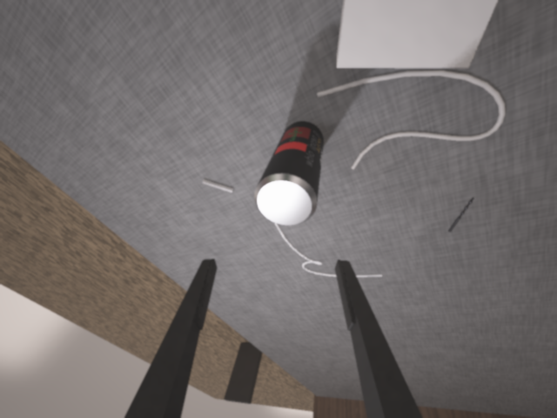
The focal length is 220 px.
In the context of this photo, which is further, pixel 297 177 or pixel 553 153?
pixel 553 153

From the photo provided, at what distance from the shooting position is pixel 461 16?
12.8 centimetres

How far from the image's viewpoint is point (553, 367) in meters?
0.491

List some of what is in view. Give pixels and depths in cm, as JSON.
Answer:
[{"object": "box", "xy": [412, 33], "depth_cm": 13.7}, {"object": "can", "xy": [292, 176], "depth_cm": 17.0}]

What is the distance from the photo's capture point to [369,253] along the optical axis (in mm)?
386

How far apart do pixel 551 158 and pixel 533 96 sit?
79 mm

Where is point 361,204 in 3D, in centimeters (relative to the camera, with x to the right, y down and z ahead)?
(12.1, -0.7, 32.7)

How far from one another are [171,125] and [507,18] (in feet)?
1.191

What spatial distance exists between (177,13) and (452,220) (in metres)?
0.418

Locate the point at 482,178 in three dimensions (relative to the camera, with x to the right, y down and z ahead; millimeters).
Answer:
(246, -36, 271)

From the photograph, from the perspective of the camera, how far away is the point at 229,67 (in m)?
0.250

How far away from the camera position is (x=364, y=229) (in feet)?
1.166

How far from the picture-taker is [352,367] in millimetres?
717

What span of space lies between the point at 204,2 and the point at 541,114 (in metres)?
0.350

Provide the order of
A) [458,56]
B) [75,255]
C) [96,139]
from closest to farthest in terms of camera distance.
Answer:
[458,56], [96,139], [75,255]

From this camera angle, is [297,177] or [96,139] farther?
[96,139]

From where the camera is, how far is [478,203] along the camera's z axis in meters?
0.291

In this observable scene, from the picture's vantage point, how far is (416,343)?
0.542 m
